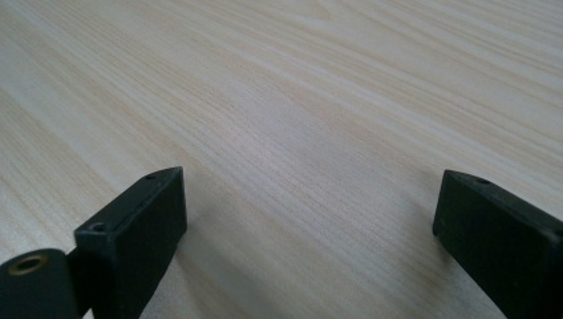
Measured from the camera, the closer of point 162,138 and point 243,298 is point 243,298.
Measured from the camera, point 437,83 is 13.1 cm away.
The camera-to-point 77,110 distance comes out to 12.5 cm.
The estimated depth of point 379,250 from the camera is 9.7 cm.
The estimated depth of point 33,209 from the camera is 10.4 cm.
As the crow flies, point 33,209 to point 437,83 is 17.2 cm.
